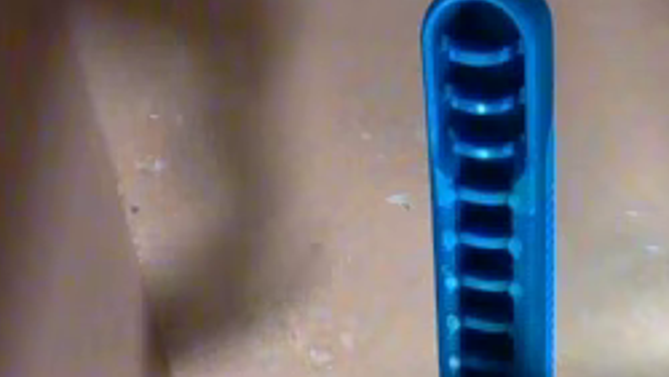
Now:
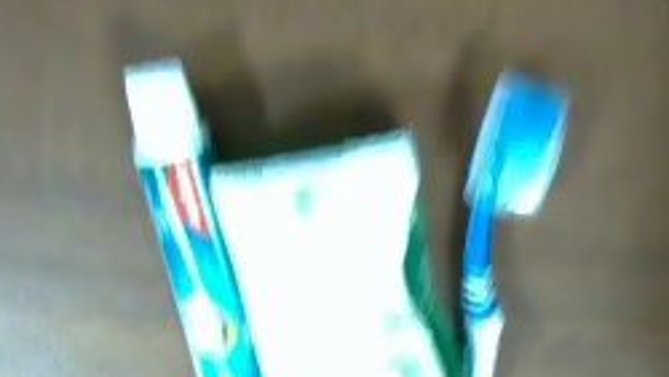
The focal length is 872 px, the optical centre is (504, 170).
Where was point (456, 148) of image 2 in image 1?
out of view
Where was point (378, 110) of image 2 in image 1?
out of view
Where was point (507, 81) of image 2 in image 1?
out of view
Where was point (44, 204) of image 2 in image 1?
out of view
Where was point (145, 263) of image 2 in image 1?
out of view
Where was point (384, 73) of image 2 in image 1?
out of view
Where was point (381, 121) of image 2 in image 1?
out of view
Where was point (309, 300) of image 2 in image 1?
out of view
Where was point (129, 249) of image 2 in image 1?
out of view
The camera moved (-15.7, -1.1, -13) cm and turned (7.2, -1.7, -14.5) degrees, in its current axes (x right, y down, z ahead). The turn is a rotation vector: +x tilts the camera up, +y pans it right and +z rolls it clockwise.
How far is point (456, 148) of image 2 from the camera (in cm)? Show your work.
Match in image 1: out of view, so can't triangulate
Depth by eye: about 26.7 cm
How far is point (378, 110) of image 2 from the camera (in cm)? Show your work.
Match in image 1: out of view, so can't triangulate
Depth by eye: about 26.5 cm
